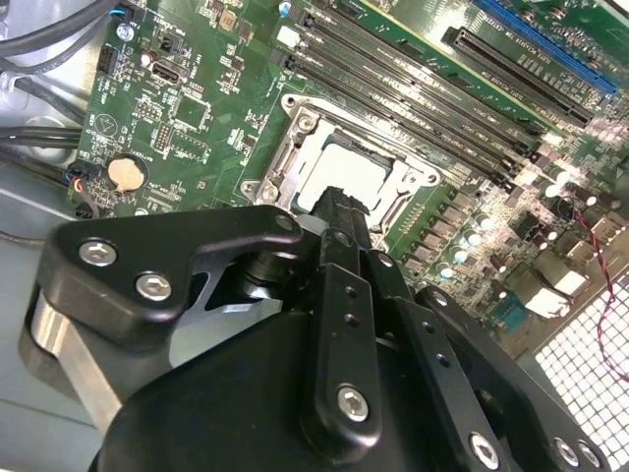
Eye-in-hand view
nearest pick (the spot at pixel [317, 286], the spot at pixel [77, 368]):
the spot at pixel [77, 368]
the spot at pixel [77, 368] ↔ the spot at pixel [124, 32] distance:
18.2 centimetres
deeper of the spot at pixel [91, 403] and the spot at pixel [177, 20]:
the spot at pixel [177, 20]
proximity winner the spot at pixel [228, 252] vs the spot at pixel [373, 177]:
the spot at pixel [228, 252]
